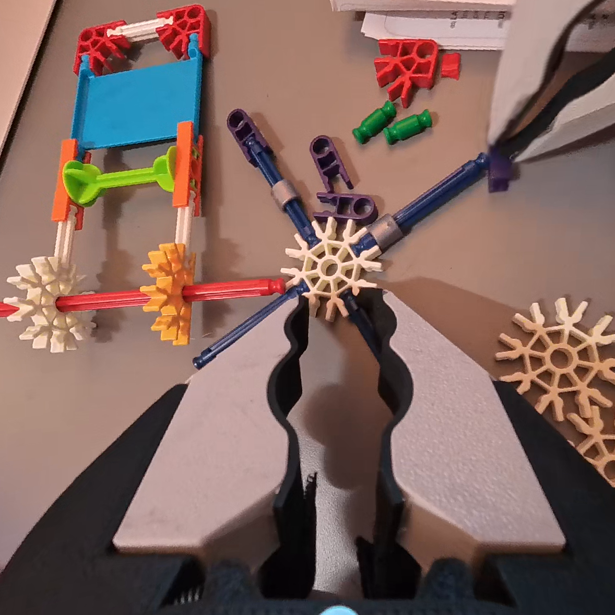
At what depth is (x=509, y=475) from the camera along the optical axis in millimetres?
68

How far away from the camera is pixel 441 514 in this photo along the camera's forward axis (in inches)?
2.43

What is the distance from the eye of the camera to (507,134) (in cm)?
13.3

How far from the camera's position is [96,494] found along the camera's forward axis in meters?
0.07

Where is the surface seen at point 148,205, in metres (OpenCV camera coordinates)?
(-0.069, -0.043, 0.199)

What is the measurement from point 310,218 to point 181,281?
0.06 m

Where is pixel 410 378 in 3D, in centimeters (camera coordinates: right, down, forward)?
(2.4, 1.7, 9.2)

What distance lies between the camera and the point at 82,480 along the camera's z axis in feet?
0.24

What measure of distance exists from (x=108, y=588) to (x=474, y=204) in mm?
147

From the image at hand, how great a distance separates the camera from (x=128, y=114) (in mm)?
202

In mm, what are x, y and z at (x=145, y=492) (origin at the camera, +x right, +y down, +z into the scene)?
(-26, 31, 70)

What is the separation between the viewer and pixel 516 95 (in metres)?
0.12

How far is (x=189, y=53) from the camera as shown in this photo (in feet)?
0.65

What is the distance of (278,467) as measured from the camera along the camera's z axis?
0.239 feet
